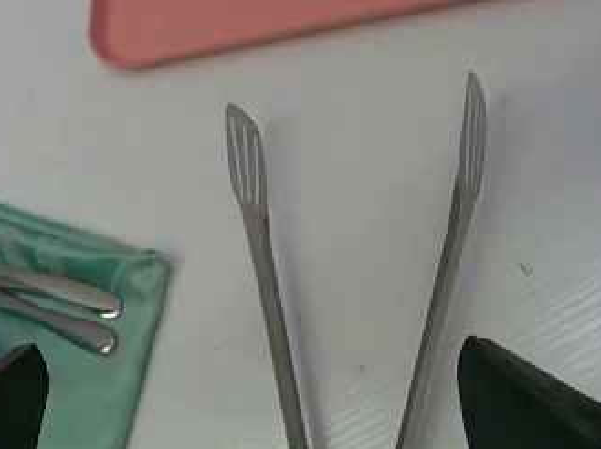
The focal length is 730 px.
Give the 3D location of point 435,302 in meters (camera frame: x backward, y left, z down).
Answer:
(-0.348, -0.065, 0.038)

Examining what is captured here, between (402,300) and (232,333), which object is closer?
(402,300)

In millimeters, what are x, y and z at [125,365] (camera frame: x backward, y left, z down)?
(-397, 98, 79)

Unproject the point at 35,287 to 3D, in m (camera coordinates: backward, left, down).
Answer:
(-0.431, 0.161, 0.038)

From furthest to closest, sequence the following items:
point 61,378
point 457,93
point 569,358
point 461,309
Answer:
point 61,378 > point 457,93 > point 461,309 > point 569,358

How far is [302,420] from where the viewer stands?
35.5 centimetres

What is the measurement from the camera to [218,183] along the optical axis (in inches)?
16.33

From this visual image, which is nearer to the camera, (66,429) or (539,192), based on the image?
(539,192)

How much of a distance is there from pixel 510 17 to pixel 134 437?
29.8cm

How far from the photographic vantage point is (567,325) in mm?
324

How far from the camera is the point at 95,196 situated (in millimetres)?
445

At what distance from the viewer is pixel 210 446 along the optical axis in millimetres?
370

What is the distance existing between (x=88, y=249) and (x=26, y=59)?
0.168m

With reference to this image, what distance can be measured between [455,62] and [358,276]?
4.80 inches

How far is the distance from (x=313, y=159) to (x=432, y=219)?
75 mm

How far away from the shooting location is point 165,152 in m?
0.435

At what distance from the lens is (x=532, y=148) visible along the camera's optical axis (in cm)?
35.3

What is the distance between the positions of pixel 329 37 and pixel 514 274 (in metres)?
0.171

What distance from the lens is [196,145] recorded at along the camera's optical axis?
428 millimetres

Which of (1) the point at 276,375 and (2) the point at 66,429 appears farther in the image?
(2) the point at 66,429

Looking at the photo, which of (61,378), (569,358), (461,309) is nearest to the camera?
(569,358)

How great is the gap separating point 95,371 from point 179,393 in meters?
0.055

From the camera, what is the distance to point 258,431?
1.189 ft
